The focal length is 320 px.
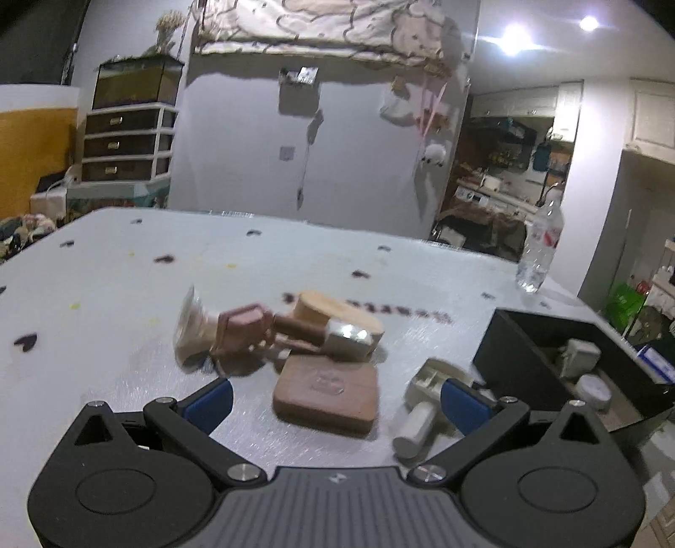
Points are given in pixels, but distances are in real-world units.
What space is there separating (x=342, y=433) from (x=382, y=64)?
1.262 meters

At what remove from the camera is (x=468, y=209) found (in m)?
1.195

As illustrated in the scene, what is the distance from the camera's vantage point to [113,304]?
279 mm

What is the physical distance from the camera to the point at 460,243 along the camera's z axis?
48.19 inches

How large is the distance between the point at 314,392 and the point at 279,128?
3.721 feet

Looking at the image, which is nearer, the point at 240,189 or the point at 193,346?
the point at 193,346

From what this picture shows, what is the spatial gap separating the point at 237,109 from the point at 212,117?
106mm

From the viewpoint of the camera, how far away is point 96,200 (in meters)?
0.803

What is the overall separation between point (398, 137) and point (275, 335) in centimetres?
113.1

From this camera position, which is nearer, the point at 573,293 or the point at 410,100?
the point at 410,100

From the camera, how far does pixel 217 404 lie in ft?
0.377

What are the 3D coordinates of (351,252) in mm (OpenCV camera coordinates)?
(27, -98, 556)

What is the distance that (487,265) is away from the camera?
2.246 feet

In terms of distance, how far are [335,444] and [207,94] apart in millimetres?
1279

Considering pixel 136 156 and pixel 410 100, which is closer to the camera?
pixel 136 156

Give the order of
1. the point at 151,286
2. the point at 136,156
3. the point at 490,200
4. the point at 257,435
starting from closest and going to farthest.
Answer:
the point at 257,435, the point at 151,286, the point at 136,156, the point at 490,200

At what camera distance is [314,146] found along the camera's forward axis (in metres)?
1.100

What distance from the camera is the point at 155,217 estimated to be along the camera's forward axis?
1.821 feet

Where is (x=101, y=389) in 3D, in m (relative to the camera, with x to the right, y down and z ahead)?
(-0.178, 0.062, 0.184)

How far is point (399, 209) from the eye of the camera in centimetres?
125.1

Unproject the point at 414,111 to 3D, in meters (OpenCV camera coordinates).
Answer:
(0.309, -0.772, 1.042)

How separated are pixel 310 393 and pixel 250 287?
0.196 metres

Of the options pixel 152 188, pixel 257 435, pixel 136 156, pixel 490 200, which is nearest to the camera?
pixel 257 435
